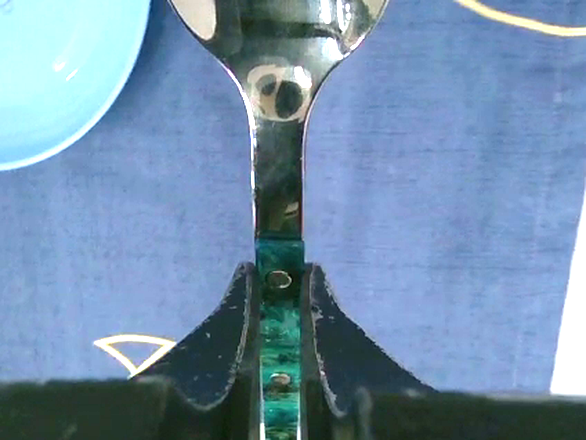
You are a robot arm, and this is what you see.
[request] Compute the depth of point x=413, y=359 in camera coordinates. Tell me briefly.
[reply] It's roughly 0.310 meters from the lens.
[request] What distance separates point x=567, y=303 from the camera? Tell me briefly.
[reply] Maybe 0.291 meters.
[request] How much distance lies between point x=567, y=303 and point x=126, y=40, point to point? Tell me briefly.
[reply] Around 0.266 meters, point to point.
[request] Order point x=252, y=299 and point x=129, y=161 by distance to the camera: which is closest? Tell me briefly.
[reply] Point x=252, y=299 is the nearer one.
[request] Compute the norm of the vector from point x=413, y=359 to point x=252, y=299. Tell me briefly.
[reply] Roughly 0.220 meters.
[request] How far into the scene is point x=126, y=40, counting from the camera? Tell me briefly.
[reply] Around 0.259 meters.
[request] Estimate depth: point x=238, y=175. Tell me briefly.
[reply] It's 0.288 meters away.
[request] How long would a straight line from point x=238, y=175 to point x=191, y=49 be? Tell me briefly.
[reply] It comes to 0.068 meters.
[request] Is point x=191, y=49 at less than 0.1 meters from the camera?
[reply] no
